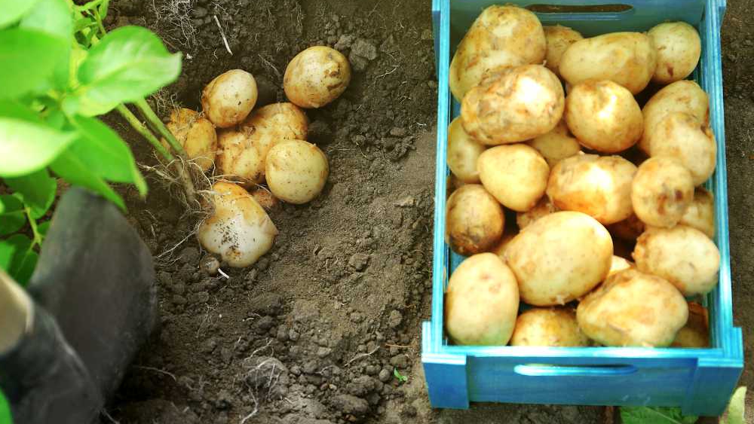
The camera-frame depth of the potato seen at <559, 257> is 1.080 metres.
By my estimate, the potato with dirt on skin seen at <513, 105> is 1.113 metres from the camera.
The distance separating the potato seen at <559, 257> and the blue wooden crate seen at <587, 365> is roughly 0.089 metres.
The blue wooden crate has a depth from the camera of 1.084 metres.
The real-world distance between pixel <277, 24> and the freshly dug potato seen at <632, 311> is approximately 0.480 metres.
